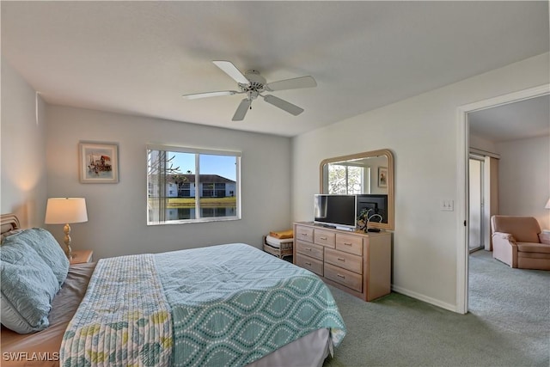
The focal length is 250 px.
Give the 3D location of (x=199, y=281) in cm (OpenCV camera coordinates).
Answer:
(-57, 74, 185)

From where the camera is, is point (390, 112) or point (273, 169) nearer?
point (390, 112)

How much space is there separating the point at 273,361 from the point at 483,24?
2.69 metres

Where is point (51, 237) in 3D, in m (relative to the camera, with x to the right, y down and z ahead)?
(-1.89, 0.46, 2.09)

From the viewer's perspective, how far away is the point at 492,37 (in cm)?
183

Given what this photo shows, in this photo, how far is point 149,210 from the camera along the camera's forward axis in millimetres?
3811

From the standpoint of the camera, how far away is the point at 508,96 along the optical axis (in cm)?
227

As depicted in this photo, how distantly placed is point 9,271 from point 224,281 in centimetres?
117

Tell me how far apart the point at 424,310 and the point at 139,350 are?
2.75 m

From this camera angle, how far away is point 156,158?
3863 mm

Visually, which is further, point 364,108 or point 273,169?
point 273,169

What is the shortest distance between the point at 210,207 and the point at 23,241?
2.74 meters

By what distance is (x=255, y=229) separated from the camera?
185 inches

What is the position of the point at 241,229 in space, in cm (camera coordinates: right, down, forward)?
(-61, 84, 454)

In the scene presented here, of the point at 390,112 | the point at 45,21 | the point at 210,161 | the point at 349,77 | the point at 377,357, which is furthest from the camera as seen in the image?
the point at 210,161

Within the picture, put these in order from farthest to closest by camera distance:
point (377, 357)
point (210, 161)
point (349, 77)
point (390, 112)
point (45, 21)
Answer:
point (210, 161), point (390, 112), point (349, 77), point (377, 357), point (45, 21)

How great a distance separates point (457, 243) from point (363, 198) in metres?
1.23

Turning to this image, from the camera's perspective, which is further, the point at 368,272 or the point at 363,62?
the point at 368,272

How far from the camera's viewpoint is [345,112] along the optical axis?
355 centimetres

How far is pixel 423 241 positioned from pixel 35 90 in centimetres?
475

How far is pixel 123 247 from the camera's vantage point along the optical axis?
356 cm

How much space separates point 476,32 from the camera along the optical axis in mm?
1768

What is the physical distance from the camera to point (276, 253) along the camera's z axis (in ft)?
14.4
